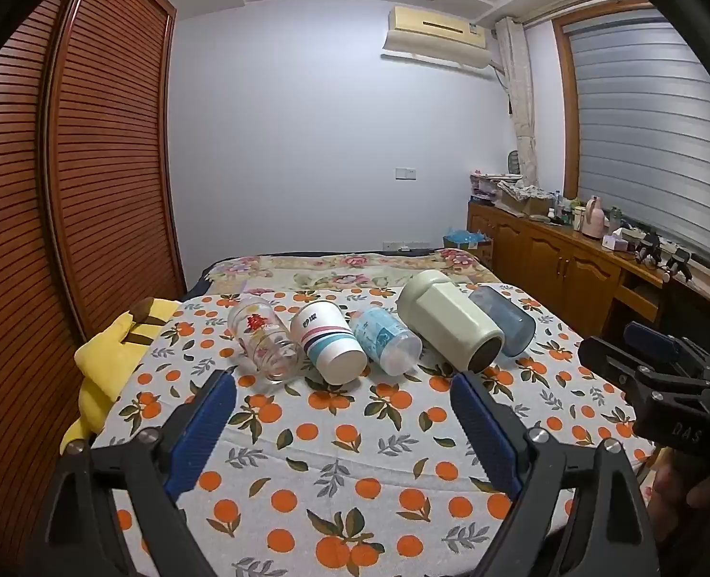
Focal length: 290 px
Taking 10 cm as the threshold, is the white striped paper cup at pixel (x=329, y=341) beyond it from the camera? (Y/N) -> Y
Is it the case that the yellow plush toy at pixel (x=108, y=358) is closer to the camera than the wooden sideboard at pixel (x=562, y=258)? (Y/N) -> Y
The orange-print cloth at pixel (x=347, y=454): more than 53 cm from the lens or not? (Y/N) -> N
Report the depth value at the floral blanket at pixel (x=347, y=270). Give it in cm. Leave out the unit. -> 140.0
Along the viewing direction, how far away is the spot at pixel (x=158, y=271) in cm? Leave out the unit. -> 101.5
How much distance lies between the blue label at pixel (x=385, y=340) and the floral blanket at pixel (x=347, y=270), point to point in cm? Leave out the unit. -> 109.6
Depth reading at the spot at pixel (x=189, y=172) in cm? Leave out the unit. -> 189.6
the spot at pixel (x=244, y=120) vs the large cream mug at pixel (x=452, y=327), which is further away -> spot at pixel (x=244, y=120)
